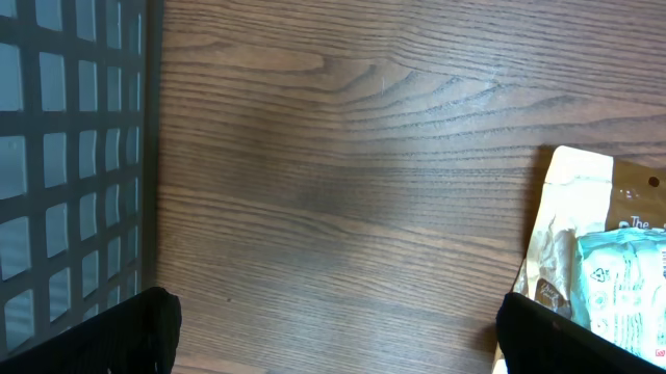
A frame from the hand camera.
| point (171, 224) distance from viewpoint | 298mm |
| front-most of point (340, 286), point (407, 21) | point (407, 21) |
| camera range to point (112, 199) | 214mm |
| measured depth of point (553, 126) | 253mm |
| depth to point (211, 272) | 304mm |
